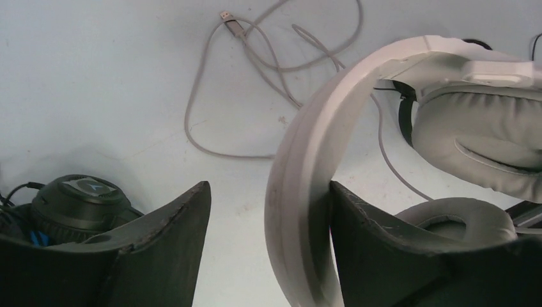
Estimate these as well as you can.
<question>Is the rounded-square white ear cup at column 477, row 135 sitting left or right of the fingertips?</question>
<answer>right</answer>
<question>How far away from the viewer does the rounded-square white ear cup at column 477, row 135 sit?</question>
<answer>0.152 m</answer>
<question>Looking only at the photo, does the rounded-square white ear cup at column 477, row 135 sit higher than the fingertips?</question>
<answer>yes</answer>
